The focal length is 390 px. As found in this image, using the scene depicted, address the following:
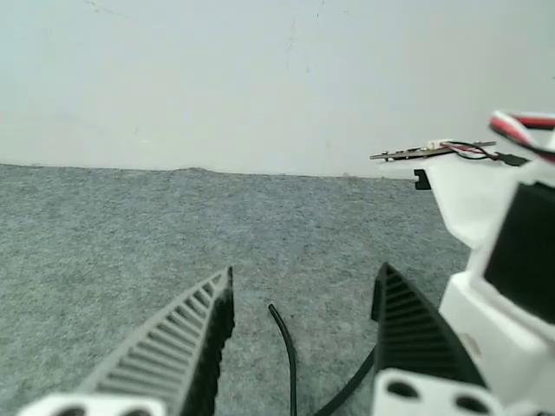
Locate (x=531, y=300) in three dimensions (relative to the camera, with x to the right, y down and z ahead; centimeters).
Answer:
(7.1, 2.5, 10.9)

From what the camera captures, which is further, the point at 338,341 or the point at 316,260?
the point at 316,260

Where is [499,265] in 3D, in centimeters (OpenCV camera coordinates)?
(6.6, 1.7, 11.7)

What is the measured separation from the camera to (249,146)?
460 millimetres

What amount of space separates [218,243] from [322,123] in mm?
186

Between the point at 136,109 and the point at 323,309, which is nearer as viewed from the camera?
the point at 323,309

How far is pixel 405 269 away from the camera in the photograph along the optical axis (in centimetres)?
34.1

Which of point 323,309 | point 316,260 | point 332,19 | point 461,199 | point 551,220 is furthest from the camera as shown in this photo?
point 332,19

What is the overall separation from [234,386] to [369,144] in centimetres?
31.5

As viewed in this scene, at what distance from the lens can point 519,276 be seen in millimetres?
111

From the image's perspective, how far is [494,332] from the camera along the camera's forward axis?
0.116 metres

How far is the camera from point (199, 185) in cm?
44.8

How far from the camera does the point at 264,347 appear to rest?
27.0 cm

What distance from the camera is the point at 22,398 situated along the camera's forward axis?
23.4 cm

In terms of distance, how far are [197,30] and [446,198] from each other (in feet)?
1.071

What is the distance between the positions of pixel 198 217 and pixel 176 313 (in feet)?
0.989

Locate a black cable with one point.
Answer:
(291,357)

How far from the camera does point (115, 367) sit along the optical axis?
8.1cm
